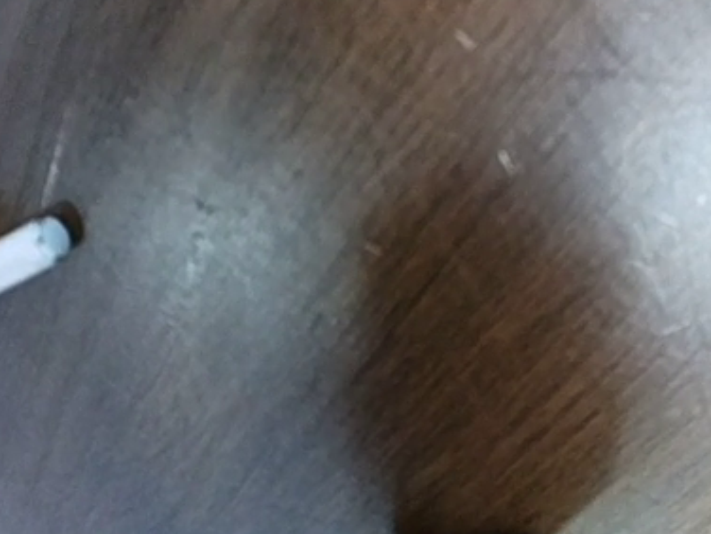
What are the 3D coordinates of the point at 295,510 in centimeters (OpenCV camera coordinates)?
(-1.0, 3.7, 9.4)

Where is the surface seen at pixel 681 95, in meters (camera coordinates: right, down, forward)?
(0.035, -0.019, 0.061)

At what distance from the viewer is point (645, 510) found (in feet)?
0.277

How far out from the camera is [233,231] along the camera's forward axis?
0.077 metres

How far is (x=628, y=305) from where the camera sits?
7.2 centimetres

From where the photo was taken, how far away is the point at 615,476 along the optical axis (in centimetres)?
8.3

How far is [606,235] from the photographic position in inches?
2.72

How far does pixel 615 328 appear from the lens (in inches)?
2.89

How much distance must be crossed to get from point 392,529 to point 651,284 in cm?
5.3

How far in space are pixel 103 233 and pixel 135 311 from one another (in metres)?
0.011

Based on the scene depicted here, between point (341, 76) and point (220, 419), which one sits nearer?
point (341, 76)

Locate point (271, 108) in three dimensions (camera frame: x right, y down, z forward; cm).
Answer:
(-1.0, -1.8, 7.0)

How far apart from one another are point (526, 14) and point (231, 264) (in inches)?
1.78

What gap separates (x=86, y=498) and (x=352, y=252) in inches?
2.73

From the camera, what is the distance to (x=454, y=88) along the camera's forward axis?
0.215 ft

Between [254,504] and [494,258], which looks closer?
[494,258]

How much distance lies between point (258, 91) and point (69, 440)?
66 mm

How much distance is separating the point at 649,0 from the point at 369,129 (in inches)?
1.33

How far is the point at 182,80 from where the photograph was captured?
7.0 cm

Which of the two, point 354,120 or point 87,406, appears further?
point 87,406

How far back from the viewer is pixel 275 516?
3.73 inches
